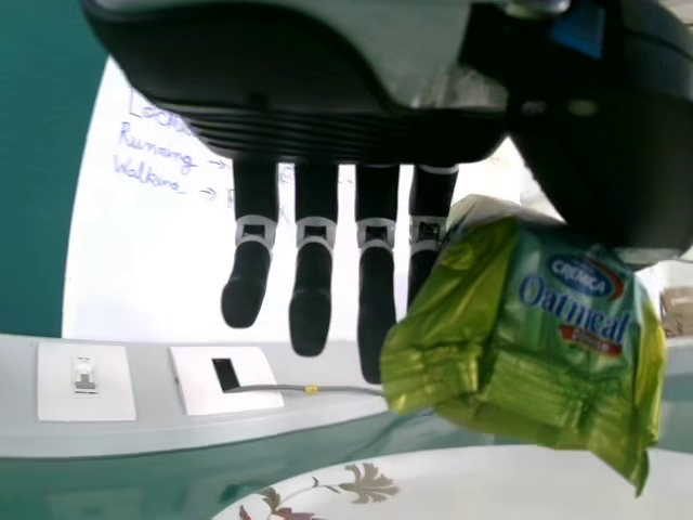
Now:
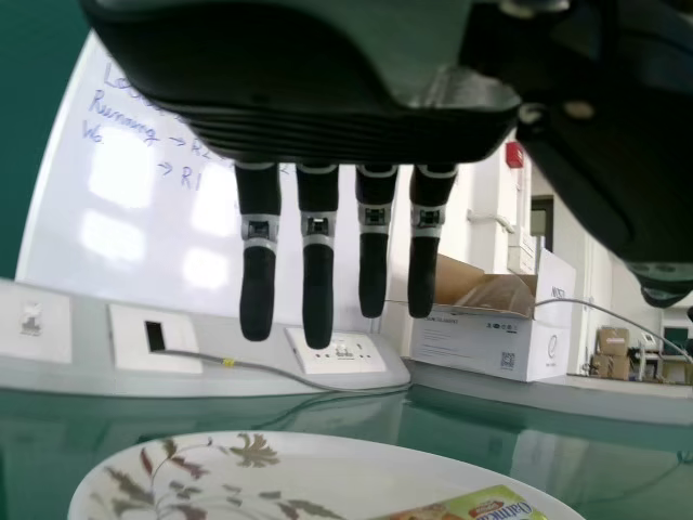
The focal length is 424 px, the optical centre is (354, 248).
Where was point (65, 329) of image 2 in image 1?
[125, 381]
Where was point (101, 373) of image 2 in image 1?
[172, 424]
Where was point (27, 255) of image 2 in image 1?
[72, 306]
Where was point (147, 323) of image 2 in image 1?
[215, 361]
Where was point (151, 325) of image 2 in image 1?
[219, 363]
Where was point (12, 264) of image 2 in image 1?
[57, 321]
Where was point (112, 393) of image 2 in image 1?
[188, 444]
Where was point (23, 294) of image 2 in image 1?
[72, 350]
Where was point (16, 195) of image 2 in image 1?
[51, 244]
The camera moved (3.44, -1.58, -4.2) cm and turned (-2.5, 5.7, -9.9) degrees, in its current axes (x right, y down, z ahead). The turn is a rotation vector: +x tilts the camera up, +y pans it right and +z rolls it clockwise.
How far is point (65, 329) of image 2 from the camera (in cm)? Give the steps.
Same point in image 1: (125, 381)
Lens distortion: too large to triangulate
Depth by eye ~ 34.9 cm
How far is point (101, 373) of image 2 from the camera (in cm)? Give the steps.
Same point in image 1: (172, 424)
Lens distortion: too large to triangulate
Depth by eye ~ 34.9 cm
